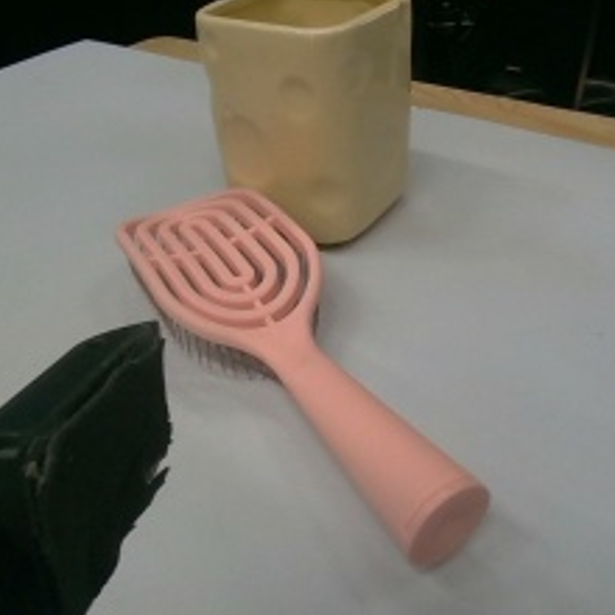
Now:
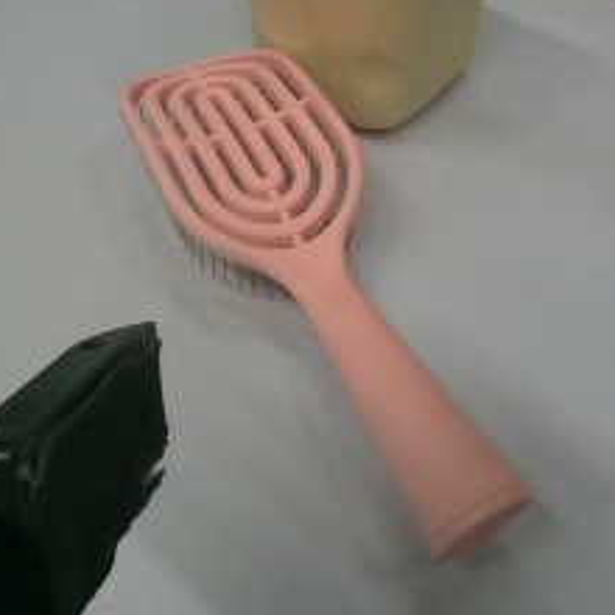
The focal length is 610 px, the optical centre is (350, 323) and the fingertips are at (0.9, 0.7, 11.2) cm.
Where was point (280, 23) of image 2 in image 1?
[247, 169]
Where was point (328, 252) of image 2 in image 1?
[296, 327]
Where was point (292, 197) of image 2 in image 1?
[262, 289]
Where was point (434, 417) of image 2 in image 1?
[394, 436]
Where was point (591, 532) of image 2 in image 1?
[559, 539]
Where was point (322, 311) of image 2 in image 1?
[293, 371]
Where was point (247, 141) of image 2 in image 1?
[223, 252]
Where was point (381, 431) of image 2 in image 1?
[349, 455]
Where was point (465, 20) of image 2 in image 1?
[396, 156]
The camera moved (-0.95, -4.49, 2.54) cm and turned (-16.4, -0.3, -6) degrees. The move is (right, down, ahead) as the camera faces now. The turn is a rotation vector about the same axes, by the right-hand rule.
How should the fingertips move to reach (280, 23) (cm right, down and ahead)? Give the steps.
Same point in image 1: (247, 169)
Lens distortion: small
Without the rotation = (247, 169) rotated by (16.4, 0.3, 6) degrees = (266, -49)
Disparity in y = -49 - 23 = -72 px
Pixels from centre = -49 - 323 = -372 px
Depth = (focal length · move down - pixels from centre · move ahead) / disparity = (610 · (-4.49) - (-372) · 2.54) / (-72) = (-2738.9 - (-944.88)) / (-72) = -1794.02 / (-72) = 24.9 cm
Right of the camera = (x - centre x) · depth / focal length = (280 - 350) · 24.9 / 610 = -2.9 cm
Down from the camera = (y - centre y) · depth / focal length = (23 - 323) · 24.9 / 610 = -12.2 cm
Offset = (right, down, depth) - fingertips = (-2.9, -12.2, 24.9) - (0.9, 0.7, 11.2) = (-3.8, -12.9, 13.7) cm
Would closing now pinch that exact spot? no
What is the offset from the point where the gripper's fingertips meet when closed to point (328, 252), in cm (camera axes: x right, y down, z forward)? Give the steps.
Same point in image 1: (296, 327)
Lens distortion: small
Without the rotation = (296, 327) rotated by (16.4, 0.3, 6) degrees = (306, 142)
Disparity in y = 142 - 252 = -110 px
Pixels from centre = 142 - 323 = -181 px
Depth = (focal length · move down - pixels from centre · move ahead) / disparity = (610 · (-4.49) - (-181) · 2.54) / (-110) = (-2738.9 - (-459.74)) / (-110) = -2279.16 / (-110) = 20.7 cm
Right of the camera = (x - centre x) · depth / focal length = (328 - 350) · 20.7 / 610 = -0.7 cm
Down from the camera = (y - centre y) · depth / focal length = (252 - 323) · 20.7 / 610 = -2.4 cm
Offset = (right, down, depth) - fingertips = (-0.7, -2.4, 20.7) - (0.9, 0.7, 11.2) = (-1.6, -3.1, 9.5) cm
Would closing now pinch that exact spot? no
